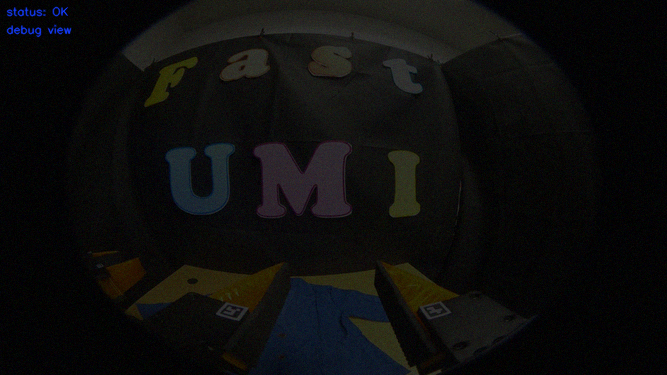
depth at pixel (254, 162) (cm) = 61.2
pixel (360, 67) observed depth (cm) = 69.6
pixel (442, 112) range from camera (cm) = 76.9
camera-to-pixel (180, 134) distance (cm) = 53.3
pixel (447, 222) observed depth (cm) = 77.2
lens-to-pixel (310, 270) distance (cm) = 68.4
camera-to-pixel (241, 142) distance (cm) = 60.2
